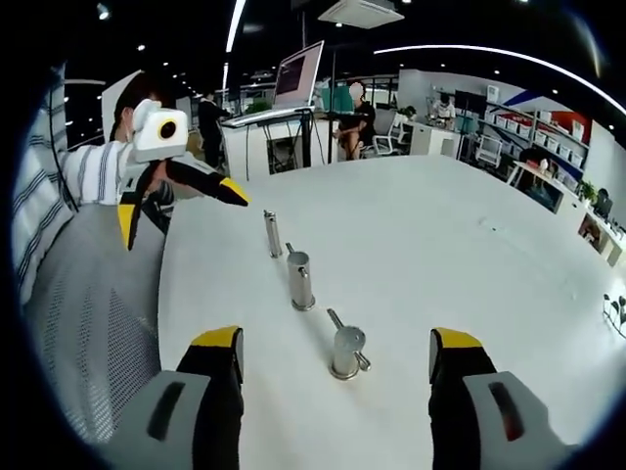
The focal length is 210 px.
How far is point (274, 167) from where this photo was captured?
246.5 cm

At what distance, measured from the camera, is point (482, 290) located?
0.713 ft

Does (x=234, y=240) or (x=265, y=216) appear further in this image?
(x=234, y=240)

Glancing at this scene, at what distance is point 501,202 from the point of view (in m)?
0.47

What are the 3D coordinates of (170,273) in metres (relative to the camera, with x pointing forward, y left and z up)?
(0.240, 0.230, -0.050)

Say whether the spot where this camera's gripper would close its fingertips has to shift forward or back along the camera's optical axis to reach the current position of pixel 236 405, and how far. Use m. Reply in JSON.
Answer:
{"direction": "back", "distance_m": 0.073}

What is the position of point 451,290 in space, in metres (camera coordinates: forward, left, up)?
(0.223, -0.158, -0.064)

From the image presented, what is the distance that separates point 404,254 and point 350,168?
14.73 inches

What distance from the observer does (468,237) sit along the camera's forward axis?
12.42 inches

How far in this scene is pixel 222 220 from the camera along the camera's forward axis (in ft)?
1.15

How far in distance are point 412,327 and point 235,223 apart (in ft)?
1.04

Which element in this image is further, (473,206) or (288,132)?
(288,132)

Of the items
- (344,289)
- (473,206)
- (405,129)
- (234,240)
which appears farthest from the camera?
(405,129)

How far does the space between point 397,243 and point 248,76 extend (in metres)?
5.47

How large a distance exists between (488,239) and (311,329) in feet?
1.18

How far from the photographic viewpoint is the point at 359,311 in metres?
0.21

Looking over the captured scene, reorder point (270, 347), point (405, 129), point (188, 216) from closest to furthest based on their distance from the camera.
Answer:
point (270, 347), point (188, 216), point (405, 129)

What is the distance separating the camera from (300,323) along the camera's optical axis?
0.20m

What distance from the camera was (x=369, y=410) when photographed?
12.3 centimetres

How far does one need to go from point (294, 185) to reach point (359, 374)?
1.371 ft

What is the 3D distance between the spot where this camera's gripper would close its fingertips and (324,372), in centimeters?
6.1

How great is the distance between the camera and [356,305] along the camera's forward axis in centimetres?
21.3

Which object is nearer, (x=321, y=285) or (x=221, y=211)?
(x=321, y=285)

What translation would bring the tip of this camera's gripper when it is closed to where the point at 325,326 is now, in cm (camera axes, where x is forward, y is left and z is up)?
(6.7, 0.5, -2.4)

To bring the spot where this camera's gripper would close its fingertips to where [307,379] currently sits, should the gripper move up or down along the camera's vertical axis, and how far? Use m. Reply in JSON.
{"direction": "down", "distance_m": 0.058}

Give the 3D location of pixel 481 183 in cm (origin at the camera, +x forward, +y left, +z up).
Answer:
(58.2, -56.6, 20.5)

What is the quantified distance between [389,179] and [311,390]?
0.51m
